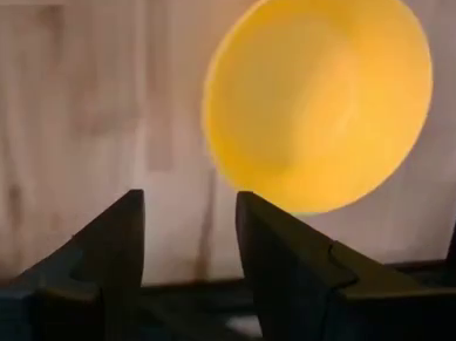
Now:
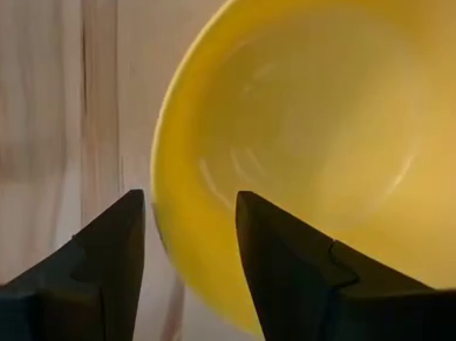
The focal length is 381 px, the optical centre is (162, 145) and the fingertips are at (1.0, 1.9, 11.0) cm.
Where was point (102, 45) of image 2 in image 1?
[158, 44]
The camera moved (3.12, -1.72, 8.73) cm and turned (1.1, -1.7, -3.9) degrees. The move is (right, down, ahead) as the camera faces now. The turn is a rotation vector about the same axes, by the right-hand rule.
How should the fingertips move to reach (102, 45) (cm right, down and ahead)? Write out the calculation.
Same point in image 1: (158, 44)
Lens distortion: small
With the camera's turn undone = (158, 44) rotated by (-1.1, 1.7, 3.9) degrees = (176, 52)
Disparity in x = 176 - 102 = 74 px
Pixels from centre = 176 - 162 = 14 px
Depth = (focal length * move right - pixels from centre * move ahead) / disparity = (381 * 3.12 - 14 * 8.73) / 74 = (1188.72 - 122.22) / 74 = 1066.5 / 74 = 14.4 cm
Right of the camera = (x - centre x) * depth / focal length = (102 - 162) * 14.4 / 381 = -2.3 cm
Down from the camera = (y - centre y) * depth / focal length = (45 - 145) * 14.4 / 381 = -3.8 cm
Offset = (right, down, depth) - fingertips = (-2.3, -3.8, 14.4) - (1.0, 1.9, 11.0) = (-3.3, -5.7, 3.4) cm
Between the fingers? no
